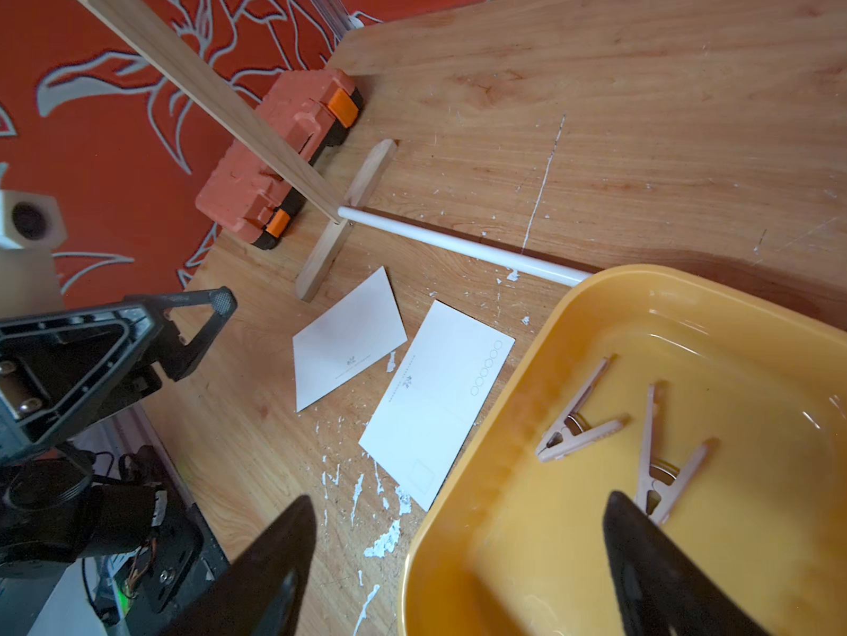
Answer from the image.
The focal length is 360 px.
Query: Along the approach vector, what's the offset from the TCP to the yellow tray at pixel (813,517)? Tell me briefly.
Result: About 2.2 in.
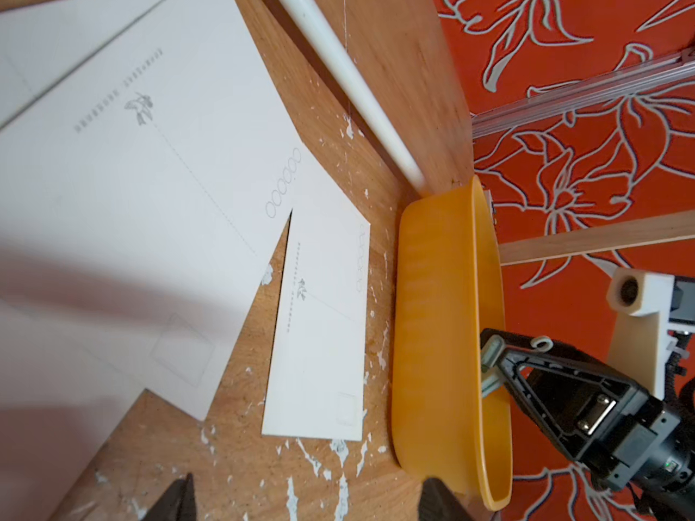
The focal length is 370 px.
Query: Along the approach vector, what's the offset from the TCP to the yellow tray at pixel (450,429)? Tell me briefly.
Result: About 4.4 in.
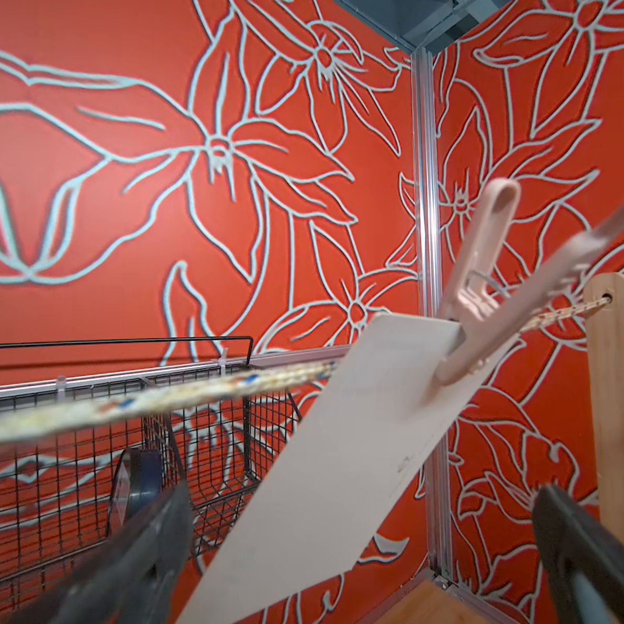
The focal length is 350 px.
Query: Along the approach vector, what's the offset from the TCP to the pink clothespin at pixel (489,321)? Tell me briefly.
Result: About 1.0 in.
